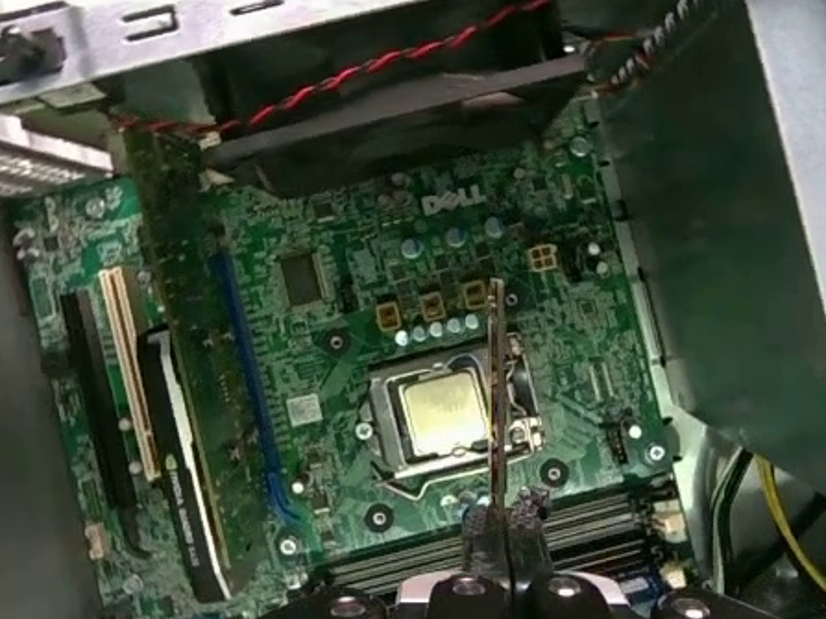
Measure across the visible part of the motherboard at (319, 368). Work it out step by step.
Physical size ≈ 24.6 cm
Edge pixels: (60, 412), (641, 314)
Apparent size = √((641 − 60)² + (412 − 314)²) = 589 px
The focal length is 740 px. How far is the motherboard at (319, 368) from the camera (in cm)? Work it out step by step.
Distance = focal length × physical size ÷ apparent size = 740 × 24.6 ÷ 589 = 30.9 cm
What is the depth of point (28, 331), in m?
0.302
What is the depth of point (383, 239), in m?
0.308
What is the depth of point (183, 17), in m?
0.150
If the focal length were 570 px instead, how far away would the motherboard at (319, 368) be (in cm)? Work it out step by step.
Distance = focal length × physical size ÷ apparent size = 570 × 24.6 ÷ 589 = 23.8 cm
